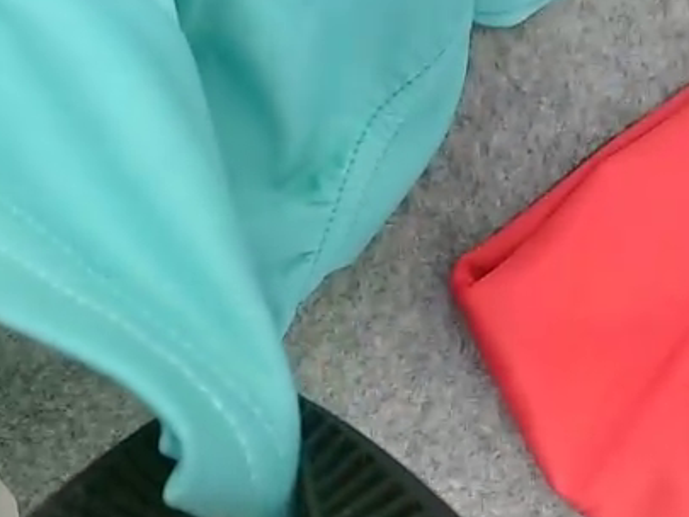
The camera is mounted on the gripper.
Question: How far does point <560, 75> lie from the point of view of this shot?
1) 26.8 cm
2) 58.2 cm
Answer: 1

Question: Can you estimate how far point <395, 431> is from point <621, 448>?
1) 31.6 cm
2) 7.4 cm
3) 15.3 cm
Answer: 2

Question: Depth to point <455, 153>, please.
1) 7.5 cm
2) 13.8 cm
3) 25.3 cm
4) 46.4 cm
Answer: 3

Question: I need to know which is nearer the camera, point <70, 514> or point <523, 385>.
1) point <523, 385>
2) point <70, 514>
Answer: 2

